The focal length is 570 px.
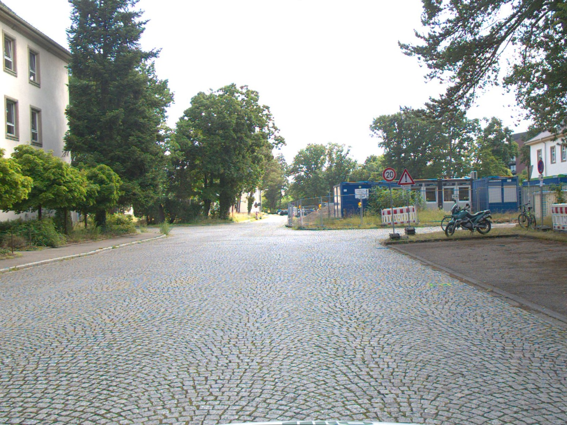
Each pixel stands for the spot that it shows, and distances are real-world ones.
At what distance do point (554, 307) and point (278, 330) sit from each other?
4410mm

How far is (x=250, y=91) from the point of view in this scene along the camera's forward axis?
77.1 meters

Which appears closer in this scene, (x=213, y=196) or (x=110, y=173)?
(x=110, y=173)

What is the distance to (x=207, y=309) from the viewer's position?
29.0 feet

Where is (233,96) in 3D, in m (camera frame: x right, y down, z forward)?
(-6.51, -14.30, 74.16)

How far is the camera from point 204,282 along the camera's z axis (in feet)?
39.7

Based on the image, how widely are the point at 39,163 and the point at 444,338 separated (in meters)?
24.1

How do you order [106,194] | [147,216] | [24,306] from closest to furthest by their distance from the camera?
[24,306], [106,194], [147,216]

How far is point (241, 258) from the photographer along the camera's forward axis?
17.6 metres

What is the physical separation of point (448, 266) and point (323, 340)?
8.92 metres

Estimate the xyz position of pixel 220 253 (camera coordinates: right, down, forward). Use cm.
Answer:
(-219, 136, 2002)

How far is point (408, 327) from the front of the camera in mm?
7289

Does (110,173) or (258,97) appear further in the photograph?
(258,97)

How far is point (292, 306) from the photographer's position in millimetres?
8909

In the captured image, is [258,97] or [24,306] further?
[258,97]

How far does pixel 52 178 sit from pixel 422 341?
77.5ft

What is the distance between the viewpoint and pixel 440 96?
26840 millimetres

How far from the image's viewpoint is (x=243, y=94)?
75.0m

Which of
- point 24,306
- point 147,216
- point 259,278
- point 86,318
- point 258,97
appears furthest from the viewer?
point 258,97

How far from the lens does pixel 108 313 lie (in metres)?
8.39

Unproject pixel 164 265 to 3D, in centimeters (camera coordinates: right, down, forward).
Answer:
(-331, 140, 1599)

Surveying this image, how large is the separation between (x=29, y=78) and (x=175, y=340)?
32532mm

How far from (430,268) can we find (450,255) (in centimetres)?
315
